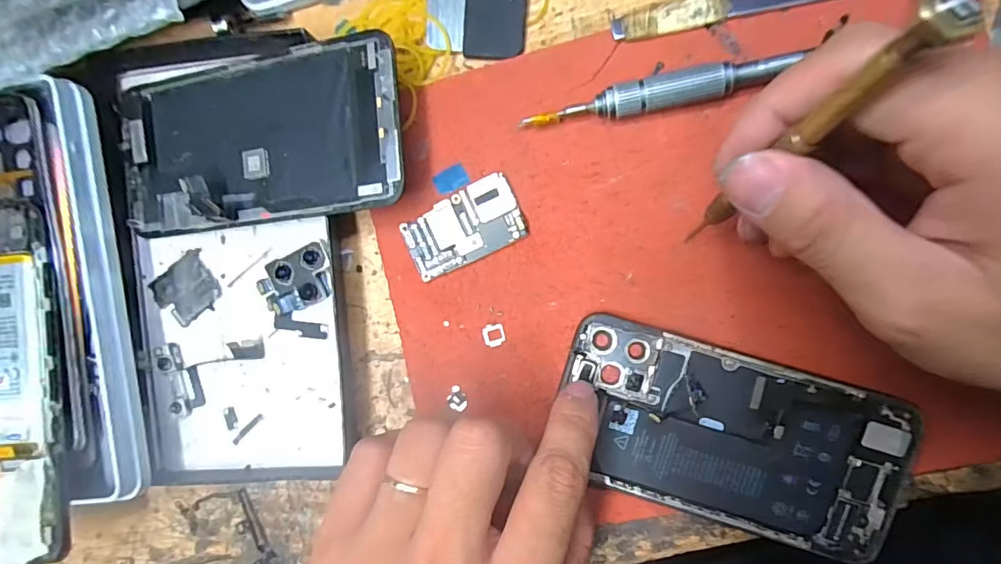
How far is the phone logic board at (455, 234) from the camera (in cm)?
21.6
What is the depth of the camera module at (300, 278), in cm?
22.6
